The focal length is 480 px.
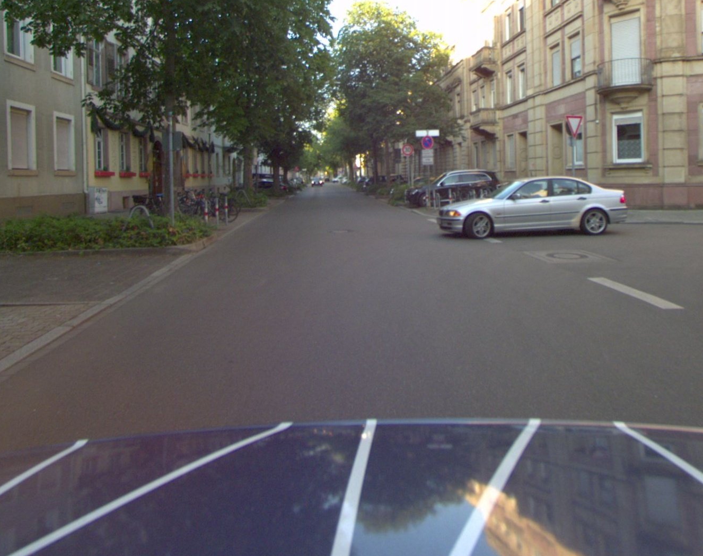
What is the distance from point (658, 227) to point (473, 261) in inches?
336

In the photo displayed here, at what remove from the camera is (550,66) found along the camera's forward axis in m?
20.1

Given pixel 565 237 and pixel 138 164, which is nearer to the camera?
pixel 565 237

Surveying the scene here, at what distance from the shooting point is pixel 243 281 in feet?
26.2

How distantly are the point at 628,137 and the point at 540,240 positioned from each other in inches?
488

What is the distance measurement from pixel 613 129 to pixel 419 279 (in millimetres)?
13414

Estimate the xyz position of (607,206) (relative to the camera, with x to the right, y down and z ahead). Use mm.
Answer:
(5893, -1629, 10708)

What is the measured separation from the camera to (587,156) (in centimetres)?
1804

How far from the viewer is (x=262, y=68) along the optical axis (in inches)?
435

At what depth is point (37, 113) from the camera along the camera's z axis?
1573cm

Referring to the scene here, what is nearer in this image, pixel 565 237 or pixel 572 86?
pixel 565 237

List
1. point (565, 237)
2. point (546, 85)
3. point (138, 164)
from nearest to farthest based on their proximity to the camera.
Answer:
point (565, 237)
point (546, 85)
point (138, 164)

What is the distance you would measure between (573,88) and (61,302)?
1918 cm

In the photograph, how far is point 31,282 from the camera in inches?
330

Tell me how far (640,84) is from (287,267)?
14.5 metres

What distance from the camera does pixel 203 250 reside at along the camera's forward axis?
11.2m

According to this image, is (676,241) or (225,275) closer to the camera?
(225,275)

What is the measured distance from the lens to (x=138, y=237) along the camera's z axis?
1045 centimetres

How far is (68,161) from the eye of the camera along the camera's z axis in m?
18.1

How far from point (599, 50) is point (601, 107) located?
2.16 meters

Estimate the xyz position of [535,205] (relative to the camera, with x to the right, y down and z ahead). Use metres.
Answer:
(4.23, -1.66, 10.73)

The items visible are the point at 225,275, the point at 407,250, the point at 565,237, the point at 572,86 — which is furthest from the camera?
the point at 572,86

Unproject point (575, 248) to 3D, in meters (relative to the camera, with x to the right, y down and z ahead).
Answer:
(4.69, -0.63, 9.96)
